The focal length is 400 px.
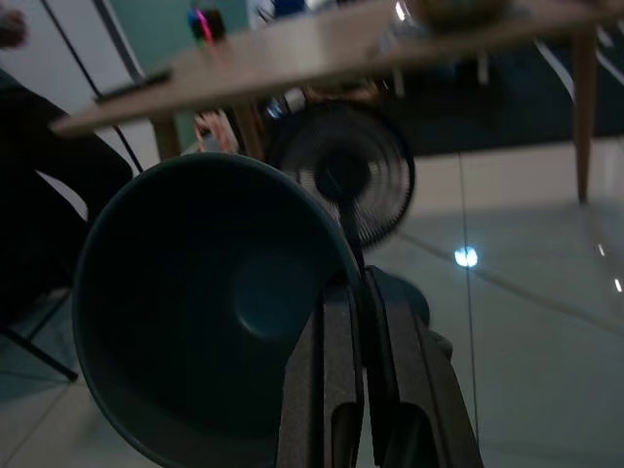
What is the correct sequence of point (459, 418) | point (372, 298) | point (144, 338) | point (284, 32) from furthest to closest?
point (284, 32), point (144, 338), point (372, 298), point (459, 418)

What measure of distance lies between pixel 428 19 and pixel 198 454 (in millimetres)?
574

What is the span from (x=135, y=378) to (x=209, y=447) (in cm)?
3.2

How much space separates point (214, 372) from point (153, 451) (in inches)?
1.43

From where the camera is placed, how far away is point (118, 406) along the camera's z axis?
0.375 ft

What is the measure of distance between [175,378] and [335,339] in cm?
8.3

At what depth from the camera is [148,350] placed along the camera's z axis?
13.5cm

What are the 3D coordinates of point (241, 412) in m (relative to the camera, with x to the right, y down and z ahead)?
(-0.023, 0.061, 0.131)

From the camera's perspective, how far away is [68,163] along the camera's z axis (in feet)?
3.17

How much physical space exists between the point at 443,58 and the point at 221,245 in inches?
19.05

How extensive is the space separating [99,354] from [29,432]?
126.4 centimetres

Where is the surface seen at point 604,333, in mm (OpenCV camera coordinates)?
(642, 228, 859)

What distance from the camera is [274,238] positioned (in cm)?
14.6

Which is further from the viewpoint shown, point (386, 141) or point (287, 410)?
point (386, 141)

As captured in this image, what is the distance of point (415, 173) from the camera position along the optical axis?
2.561 feet

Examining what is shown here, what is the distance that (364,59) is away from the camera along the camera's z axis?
547mm

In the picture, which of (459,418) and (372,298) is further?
(372,298)

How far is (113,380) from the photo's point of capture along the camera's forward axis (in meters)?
0.12

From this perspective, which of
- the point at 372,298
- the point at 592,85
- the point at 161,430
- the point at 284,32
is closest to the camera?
the point at 372,298

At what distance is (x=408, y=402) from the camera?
0.217 ft

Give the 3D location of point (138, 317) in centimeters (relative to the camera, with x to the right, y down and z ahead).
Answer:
(-6.0, 3.0, 13.7)

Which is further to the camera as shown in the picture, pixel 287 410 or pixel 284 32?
pixel 284 32

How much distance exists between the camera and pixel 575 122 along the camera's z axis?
1125mm
